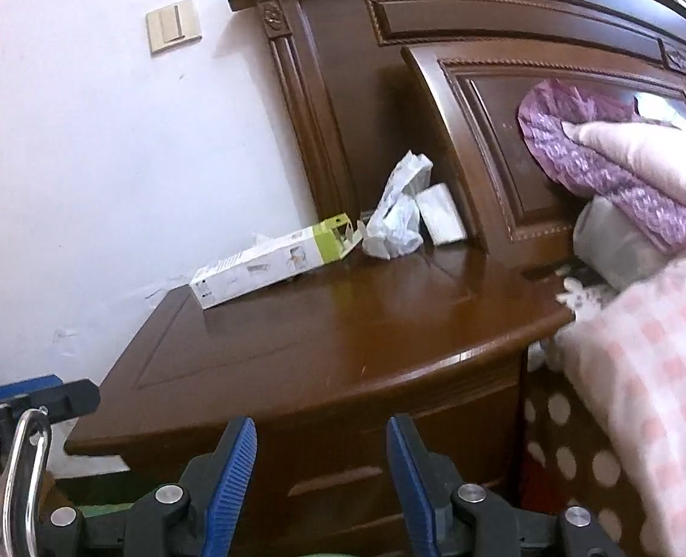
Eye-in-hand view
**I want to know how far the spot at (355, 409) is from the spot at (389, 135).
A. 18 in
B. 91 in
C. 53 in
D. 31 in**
A. 18 in

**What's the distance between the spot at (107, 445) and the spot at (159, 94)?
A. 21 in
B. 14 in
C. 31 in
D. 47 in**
A. 21 in

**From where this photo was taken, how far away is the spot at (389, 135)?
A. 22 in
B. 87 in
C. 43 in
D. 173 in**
A. 22 in

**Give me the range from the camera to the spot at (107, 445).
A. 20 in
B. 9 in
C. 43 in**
B. 9 in

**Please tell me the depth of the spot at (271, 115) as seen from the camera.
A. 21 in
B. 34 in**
A. 21 in

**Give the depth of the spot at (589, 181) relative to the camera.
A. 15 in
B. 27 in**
A. 15 in

